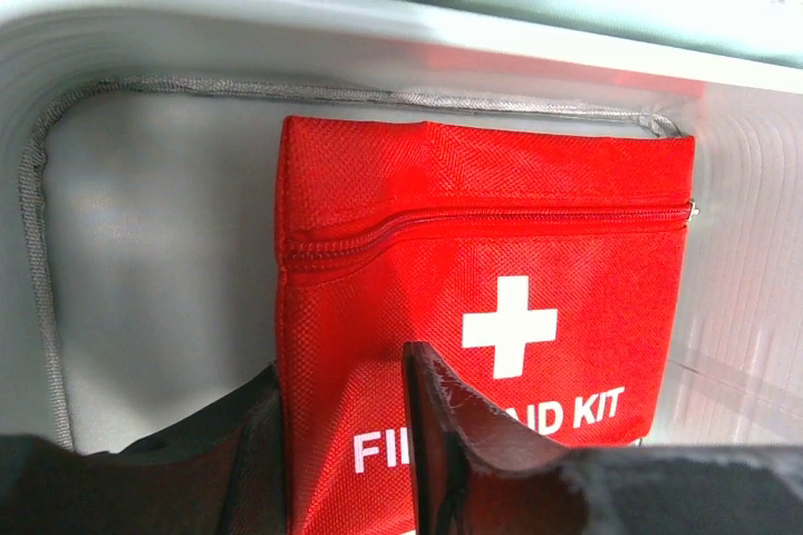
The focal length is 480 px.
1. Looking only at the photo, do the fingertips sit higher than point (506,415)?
yes
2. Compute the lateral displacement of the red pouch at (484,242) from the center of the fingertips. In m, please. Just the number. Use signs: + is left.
-0.038
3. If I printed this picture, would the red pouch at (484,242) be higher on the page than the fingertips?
yes
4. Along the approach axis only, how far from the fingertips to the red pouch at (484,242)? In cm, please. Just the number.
2.8
